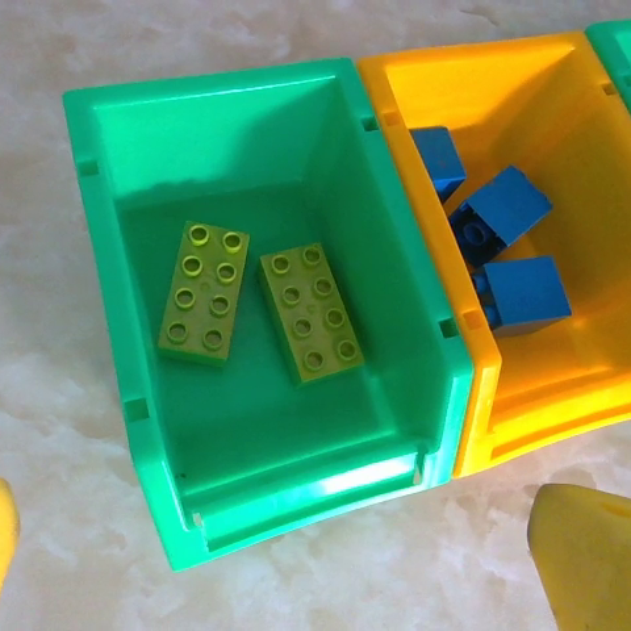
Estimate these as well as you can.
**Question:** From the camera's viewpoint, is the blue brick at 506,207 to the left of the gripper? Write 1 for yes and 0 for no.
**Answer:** 0

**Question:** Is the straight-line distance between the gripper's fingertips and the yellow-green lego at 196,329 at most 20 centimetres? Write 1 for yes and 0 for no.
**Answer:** 1

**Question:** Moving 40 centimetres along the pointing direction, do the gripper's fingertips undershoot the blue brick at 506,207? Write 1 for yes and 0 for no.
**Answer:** 0

